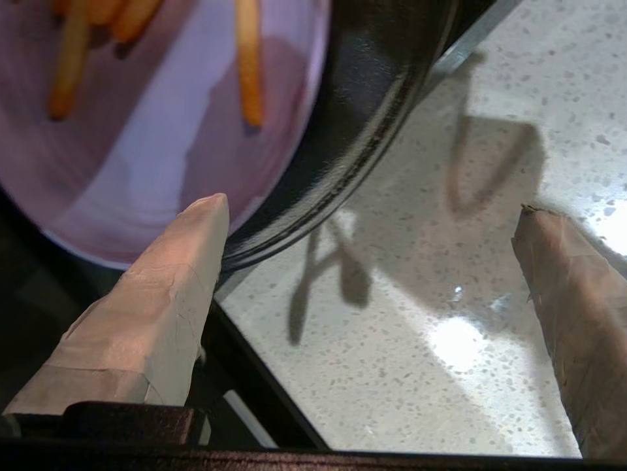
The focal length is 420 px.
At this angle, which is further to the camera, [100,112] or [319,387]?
[319,387]

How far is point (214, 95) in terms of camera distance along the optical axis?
0.178 meters

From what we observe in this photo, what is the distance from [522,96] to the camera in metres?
0.187

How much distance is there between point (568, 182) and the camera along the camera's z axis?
7.39 inches

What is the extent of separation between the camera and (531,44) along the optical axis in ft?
0.592

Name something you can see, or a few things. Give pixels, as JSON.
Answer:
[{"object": "dark glass turntable", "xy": [358, 112]}]

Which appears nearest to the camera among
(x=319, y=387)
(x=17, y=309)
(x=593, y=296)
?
(x=593, y=296)

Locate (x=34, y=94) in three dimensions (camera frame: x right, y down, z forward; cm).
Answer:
(-13.4, -6.8, 20.7)

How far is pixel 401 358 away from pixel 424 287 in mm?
50

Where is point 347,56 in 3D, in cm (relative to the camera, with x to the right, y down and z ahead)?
(1.3, -6.5, 15.1)

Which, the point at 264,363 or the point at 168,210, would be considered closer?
the point at 168,210

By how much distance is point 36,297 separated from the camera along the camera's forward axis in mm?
225

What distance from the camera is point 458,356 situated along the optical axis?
234mm

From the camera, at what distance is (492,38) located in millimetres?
186

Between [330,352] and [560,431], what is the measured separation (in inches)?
5.41

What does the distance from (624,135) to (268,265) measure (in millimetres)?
199

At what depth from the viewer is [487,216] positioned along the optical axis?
0.207 meters

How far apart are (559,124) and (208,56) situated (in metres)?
0.157
